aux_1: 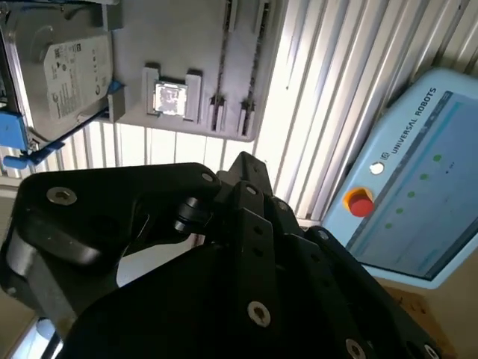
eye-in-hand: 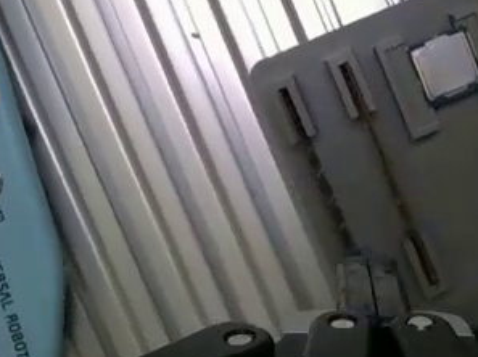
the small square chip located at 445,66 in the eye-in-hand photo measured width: 3.2 cm
